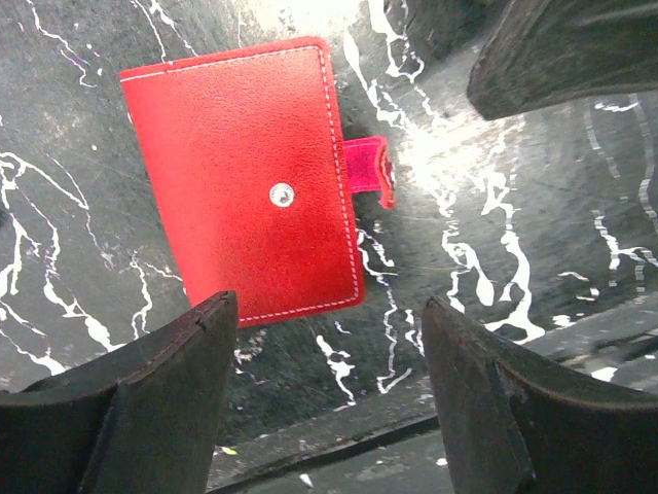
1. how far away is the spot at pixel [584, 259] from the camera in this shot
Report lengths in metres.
0.201 m
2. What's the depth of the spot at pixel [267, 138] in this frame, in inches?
6.3 in
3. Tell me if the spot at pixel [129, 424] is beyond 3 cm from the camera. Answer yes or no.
yes
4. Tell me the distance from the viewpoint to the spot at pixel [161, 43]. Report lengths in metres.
0.167 m
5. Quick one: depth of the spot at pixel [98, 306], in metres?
0.207 m
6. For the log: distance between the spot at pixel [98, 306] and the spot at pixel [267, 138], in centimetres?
11.8 cm
